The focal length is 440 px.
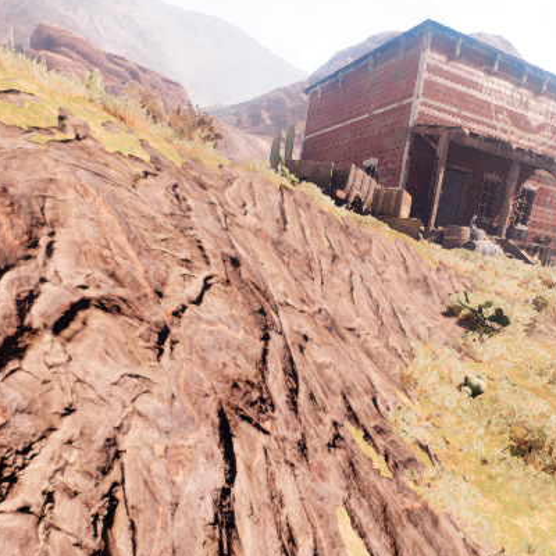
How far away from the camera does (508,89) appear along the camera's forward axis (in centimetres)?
1678

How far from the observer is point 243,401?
2230 mm

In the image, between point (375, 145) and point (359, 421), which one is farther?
point (375, 145)

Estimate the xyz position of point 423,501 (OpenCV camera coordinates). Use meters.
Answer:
(0.99, 1.52, 2.83)

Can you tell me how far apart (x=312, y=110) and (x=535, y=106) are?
30.5 feet

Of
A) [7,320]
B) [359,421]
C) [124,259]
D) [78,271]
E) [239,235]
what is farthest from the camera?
[239,235]

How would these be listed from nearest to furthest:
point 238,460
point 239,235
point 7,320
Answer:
point 7,320 → point 238,460 → point 239,235

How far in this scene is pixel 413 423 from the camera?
3.92m

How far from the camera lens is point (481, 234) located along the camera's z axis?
1319cm

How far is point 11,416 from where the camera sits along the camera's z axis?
4.55 ft

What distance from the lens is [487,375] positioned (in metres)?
5.64

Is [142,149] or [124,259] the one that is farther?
[142,149]

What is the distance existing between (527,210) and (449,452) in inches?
675

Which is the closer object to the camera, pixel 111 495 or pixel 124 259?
pixel 111 495

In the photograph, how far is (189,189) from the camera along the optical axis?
433 centimetres

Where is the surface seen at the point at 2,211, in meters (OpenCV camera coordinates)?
(-1.22, -0.28, 2.05)

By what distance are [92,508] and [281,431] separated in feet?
3.96

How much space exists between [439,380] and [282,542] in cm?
384

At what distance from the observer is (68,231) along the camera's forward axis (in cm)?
221

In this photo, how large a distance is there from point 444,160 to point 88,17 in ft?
287

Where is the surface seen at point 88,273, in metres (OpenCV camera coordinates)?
(-0.88, -0.01, 2.10)

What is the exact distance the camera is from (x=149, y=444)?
5.32 feet

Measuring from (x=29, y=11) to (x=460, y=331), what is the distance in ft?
283
